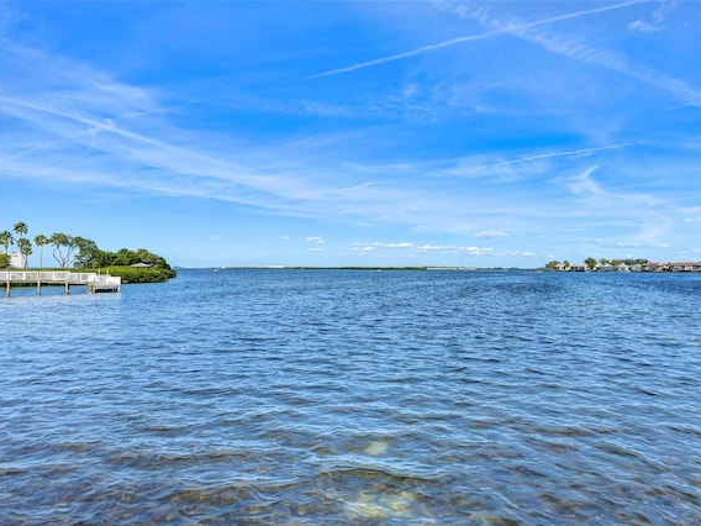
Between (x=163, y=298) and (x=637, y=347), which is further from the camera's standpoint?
(x=163, y=298)

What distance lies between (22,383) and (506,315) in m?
35.4

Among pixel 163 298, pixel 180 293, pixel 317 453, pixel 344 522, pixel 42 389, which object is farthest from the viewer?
pixel 180 293

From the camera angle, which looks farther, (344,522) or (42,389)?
(42,389)

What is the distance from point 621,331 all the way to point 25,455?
32.2 m

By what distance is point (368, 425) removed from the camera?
1190cm

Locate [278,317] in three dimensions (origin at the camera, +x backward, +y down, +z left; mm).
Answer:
(-39449, 4794, 6245)

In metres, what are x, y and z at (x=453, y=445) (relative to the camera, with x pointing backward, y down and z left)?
(-10.54, 4.25, -2.41)

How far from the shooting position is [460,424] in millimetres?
11957

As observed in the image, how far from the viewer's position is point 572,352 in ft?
73.2

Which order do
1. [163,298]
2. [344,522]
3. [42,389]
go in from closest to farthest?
[344,522]
[42,389]
[163,298]

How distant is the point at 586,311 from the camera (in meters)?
44.3

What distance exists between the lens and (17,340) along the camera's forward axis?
26.9m

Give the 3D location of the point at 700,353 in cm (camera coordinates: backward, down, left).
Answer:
(-2223, 452, -1737)

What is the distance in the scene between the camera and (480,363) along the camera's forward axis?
64.4 ft

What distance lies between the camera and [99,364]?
20.1m

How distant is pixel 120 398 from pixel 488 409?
11.6 meters

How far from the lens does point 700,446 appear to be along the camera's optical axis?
10.5 metres

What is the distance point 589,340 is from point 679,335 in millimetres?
7203

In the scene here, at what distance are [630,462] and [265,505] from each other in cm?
763

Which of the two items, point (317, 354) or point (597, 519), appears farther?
point (317, 354)

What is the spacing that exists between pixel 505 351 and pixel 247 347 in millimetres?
13404

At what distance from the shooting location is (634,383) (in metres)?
16.2
